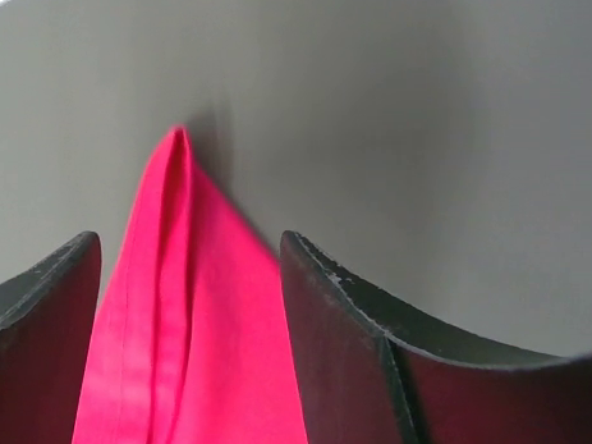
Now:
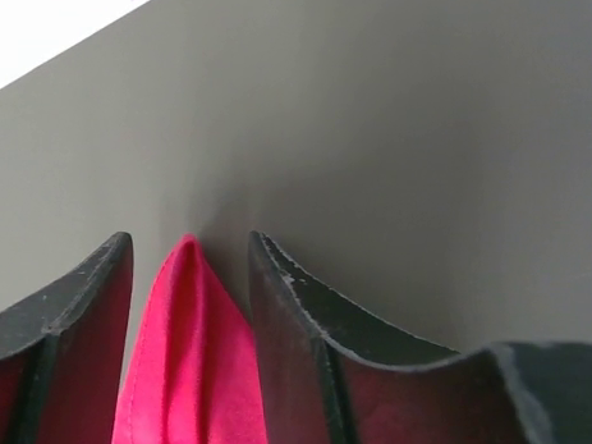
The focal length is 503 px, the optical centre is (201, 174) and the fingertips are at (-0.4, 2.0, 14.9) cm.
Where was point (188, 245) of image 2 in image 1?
[177, 134]
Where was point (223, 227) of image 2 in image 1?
[208, 120]
